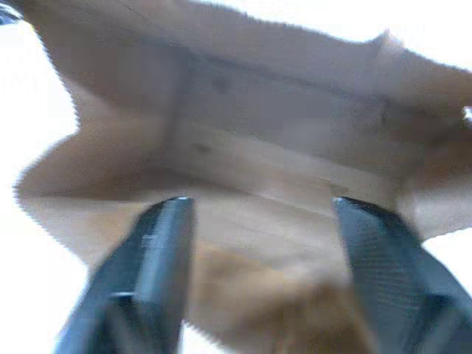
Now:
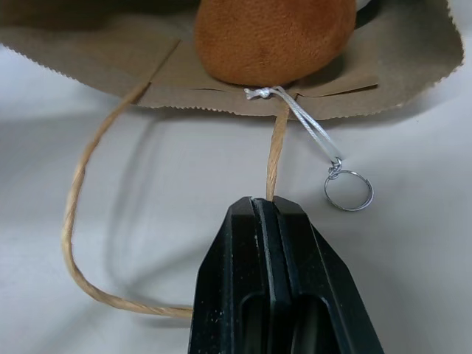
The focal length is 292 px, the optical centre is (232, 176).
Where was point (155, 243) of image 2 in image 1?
out of view
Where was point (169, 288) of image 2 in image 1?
out of view
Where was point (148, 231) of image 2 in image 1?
out of view
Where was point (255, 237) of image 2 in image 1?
on the gripper
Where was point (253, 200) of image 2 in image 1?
on the gripper
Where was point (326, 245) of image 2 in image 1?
on the gripper
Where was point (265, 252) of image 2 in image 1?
on the gripper
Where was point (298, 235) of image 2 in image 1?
on the gripper
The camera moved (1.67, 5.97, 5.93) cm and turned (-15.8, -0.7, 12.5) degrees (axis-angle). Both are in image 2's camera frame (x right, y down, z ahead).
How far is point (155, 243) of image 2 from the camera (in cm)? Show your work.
In image 1: out of view, so can't triangulate
Estimated depth ~ 10.8 cm
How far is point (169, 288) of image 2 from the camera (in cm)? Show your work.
In image 1: out of view, so can't triangulate
Estimated depth ~ 9.7 cm
